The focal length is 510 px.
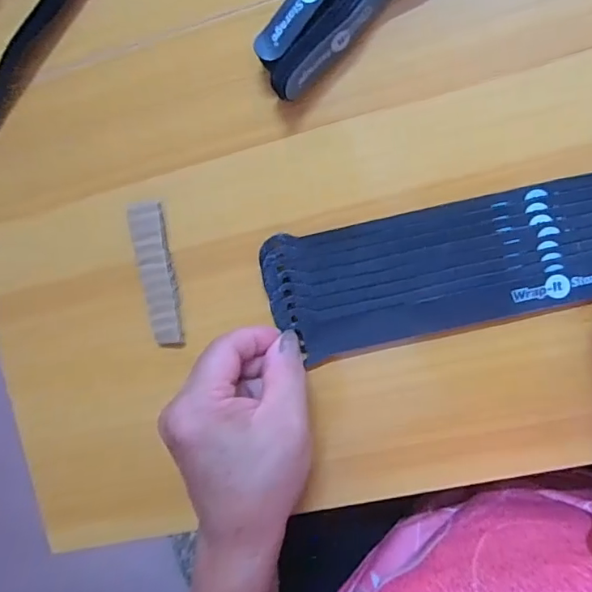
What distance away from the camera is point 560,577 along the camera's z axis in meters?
0.219

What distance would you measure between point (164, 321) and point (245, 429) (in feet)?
0.309

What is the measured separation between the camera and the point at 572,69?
0.803 feet

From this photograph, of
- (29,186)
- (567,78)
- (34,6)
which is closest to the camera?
(567,78)

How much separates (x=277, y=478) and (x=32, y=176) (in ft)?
0.811

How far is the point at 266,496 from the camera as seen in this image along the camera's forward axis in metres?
0.265

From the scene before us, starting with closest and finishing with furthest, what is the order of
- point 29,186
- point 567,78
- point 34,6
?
point 567,78
point 34,6
point 29,186

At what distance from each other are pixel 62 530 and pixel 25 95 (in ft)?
0.935

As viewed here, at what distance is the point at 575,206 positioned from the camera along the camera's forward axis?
0.826 ft

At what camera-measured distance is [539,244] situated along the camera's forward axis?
26.1cm

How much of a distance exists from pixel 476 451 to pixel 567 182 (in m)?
0.169

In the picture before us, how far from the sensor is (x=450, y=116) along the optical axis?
0.889 ft

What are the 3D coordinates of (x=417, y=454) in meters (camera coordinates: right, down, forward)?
(0.075, 0.095, 0.320)

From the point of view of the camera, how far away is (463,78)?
26.4 cm

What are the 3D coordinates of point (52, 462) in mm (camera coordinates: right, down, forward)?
(-157, 106, 379)

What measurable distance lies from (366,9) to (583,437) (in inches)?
10.68

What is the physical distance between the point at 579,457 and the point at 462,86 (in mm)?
224

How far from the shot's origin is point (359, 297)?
0.986ft

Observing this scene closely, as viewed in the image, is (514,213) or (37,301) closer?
(514,213)

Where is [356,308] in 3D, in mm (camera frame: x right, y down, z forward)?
(37, 7, 302)

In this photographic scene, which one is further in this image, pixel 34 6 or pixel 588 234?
pixel 34 6

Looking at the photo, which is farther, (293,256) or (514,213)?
(293,256)

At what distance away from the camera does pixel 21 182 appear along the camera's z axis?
1.158 feet
